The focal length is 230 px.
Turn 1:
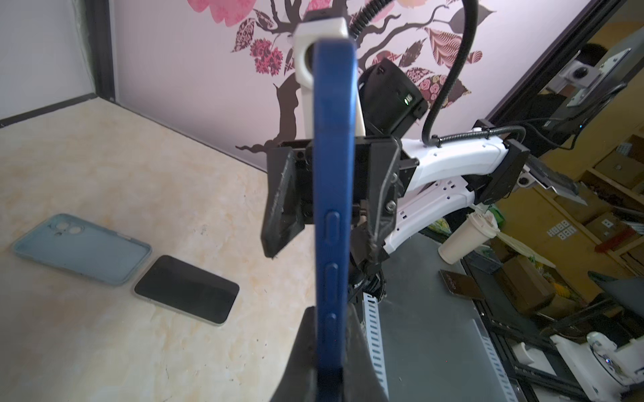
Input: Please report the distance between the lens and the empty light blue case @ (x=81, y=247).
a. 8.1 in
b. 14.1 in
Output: b. 14.1 in
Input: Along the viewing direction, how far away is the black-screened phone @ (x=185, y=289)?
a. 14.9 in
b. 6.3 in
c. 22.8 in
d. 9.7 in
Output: a. 14.9 in
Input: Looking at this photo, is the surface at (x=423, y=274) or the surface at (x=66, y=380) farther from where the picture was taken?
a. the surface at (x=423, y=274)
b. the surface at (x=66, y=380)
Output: a. the surface at (x=423, y=274)
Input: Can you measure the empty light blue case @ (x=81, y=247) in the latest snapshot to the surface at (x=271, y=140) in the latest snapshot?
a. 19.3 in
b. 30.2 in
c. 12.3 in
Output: a. 19.3 in
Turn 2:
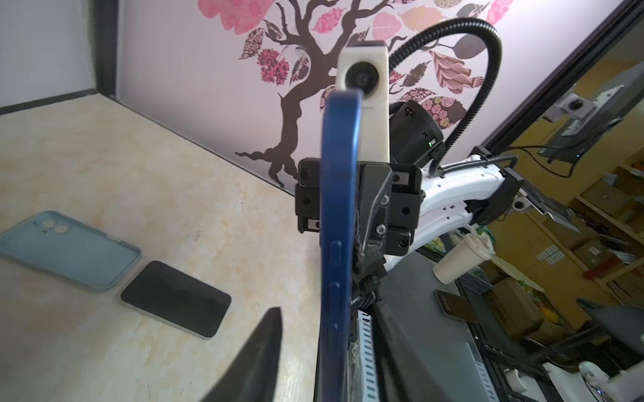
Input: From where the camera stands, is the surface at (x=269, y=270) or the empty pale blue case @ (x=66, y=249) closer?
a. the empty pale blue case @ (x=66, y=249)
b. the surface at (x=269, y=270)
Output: a. the empty pale blue case @ (x=66, y=249)
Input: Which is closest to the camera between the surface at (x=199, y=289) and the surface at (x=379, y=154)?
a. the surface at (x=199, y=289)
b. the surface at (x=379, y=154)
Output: b. the surface at (x=379, y=154)
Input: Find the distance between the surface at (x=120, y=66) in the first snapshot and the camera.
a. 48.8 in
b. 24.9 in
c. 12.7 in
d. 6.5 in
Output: b. 24.9 in
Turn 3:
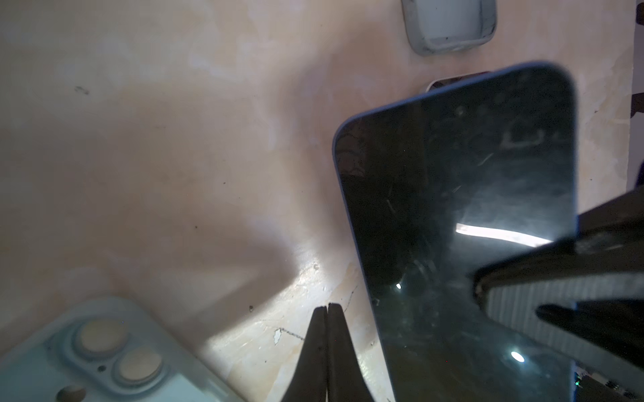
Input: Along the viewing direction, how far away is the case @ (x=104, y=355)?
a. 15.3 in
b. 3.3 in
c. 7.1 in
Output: b. 3.3 in
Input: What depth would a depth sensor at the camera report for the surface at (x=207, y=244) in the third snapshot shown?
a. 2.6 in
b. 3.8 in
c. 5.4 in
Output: b. 3.8 in
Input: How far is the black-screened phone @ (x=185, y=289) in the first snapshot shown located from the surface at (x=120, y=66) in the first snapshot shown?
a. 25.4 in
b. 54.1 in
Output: a. 25.4 in
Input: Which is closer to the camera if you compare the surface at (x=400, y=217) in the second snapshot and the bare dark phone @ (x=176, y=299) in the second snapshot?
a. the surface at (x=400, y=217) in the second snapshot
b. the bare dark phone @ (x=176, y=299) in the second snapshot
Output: a. the surface at (x=400, y=217) in the second snapshot
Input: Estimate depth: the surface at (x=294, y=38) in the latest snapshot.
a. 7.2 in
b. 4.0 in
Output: b. 4.0 in
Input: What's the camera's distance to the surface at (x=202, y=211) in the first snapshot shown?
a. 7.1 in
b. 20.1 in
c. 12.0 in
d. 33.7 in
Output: b. 20.1 in
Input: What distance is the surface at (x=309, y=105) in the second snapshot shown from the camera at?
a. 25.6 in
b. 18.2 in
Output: a. 25.6 in
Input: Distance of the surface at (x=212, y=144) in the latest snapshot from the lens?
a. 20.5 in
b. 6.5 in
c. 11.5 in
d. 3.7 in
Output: d. 3.7 in
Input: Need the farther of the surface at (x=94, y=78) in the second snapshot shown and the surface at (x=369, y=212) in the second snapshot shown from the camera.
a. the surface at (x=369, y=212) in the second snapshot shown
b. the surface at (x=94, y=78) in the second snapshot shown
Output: b. the surface at (x=94, y=78) in the second snapshot shown
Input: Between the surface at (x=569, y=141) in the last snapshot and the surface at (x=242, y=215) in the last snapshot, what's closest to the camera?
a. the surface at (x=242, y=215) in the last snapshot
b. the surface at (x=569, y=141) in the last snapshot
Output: b. the surface at (x=569, y=141) in the last snapshot
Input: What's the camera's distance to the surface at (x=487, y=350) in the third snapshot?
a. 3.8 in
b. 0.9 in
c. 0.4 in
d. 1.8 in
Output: a. 3.8 in
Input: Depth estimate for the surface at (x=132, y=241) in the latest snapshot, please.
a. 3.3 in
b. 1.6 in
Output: a. 3.3 in
